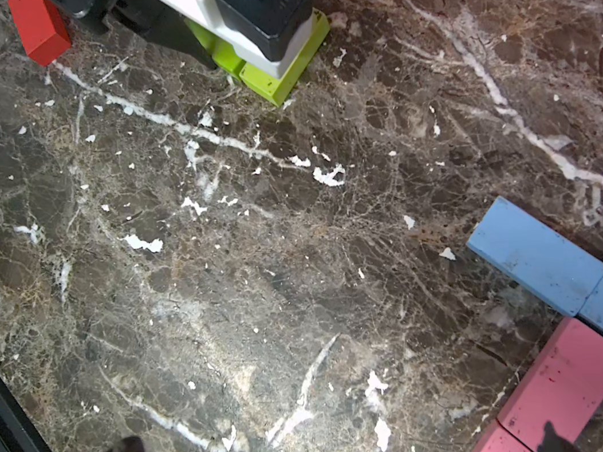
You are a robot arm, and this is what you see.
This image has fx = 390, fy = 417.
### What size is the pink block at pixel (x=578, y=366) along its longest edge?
~6.0cm.

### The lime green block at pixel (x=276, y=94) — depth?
~24.7cm.

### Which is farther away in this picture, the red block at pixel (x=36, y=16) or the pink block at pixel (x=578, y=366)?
The red block.

